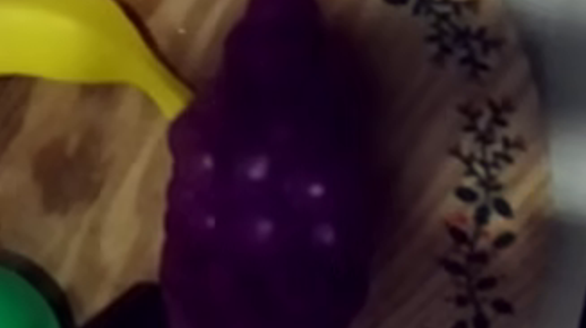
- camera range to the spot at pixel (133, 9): 23 cm
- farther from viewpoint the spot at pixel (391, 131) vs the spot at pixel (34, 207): the spot at pixel (34, 207)
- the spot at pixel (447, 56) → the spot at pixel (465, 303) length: 8 cm
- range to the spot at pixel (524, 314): 22 cm
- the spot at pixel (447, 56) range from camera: 21 cm
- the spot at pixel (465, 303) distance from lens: 23 cm
